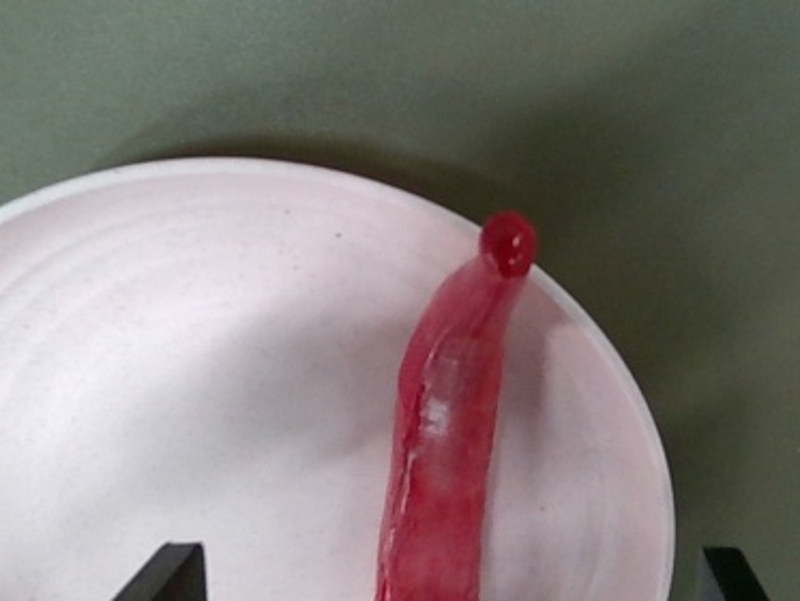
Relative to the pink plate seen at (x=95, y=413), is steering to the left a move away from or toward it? Toward
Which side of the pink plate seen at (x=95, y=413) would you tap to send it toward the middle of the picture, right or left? Left
